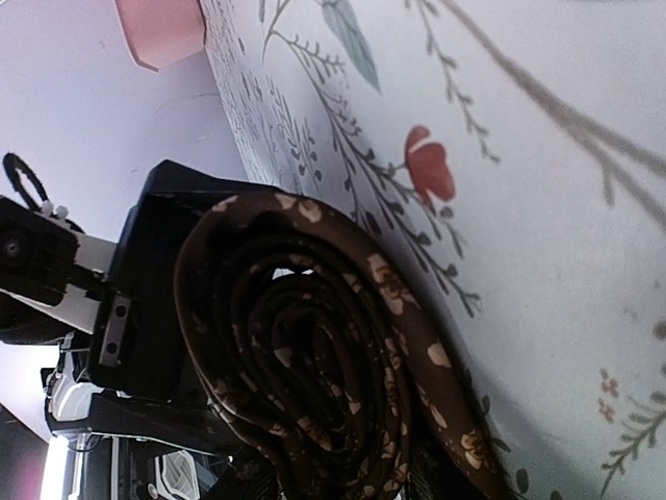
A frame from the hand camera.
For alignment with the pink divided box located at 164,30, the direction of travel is left.
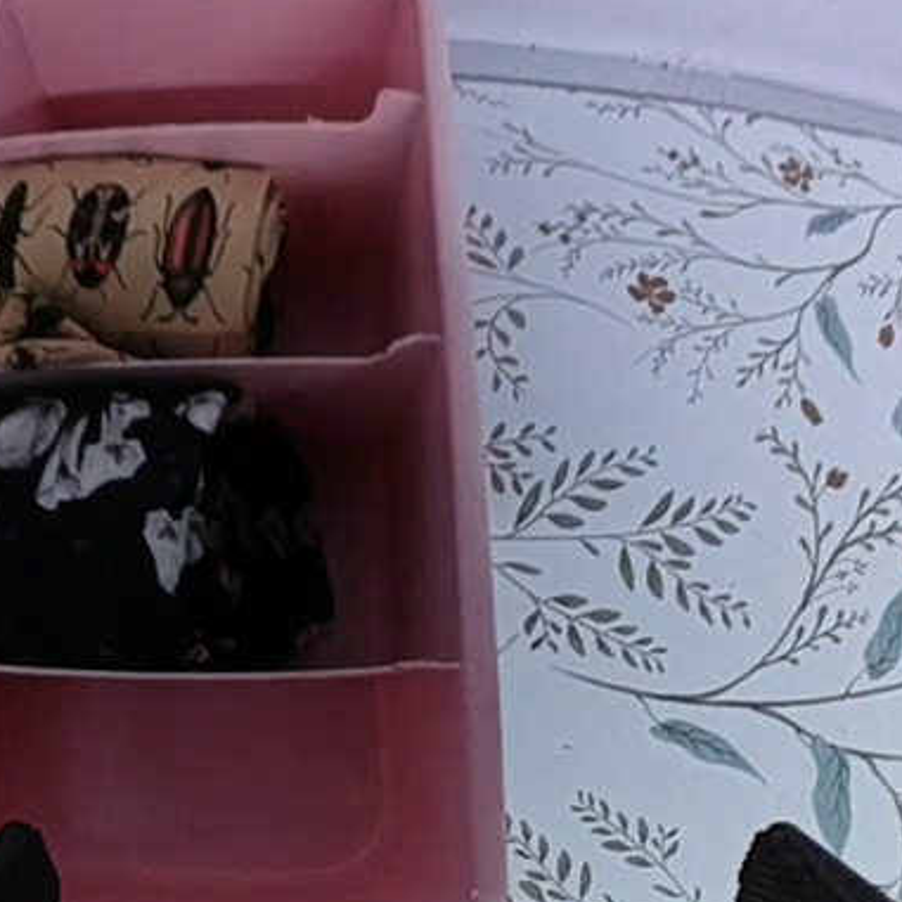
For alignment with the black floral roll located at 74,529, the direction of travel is left.
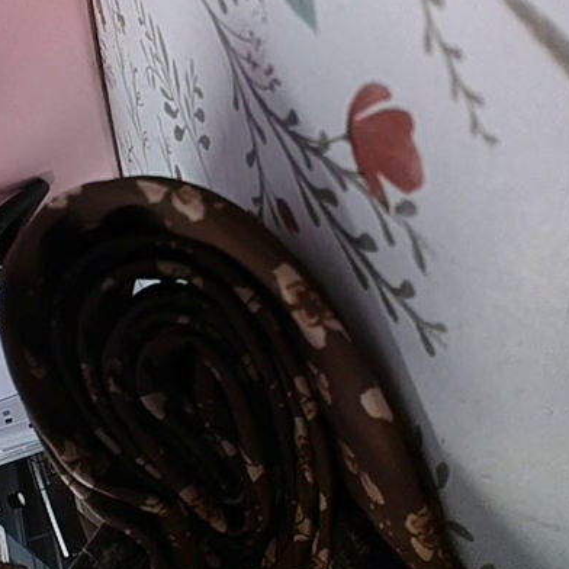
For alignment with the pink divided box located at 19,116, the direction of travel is left.
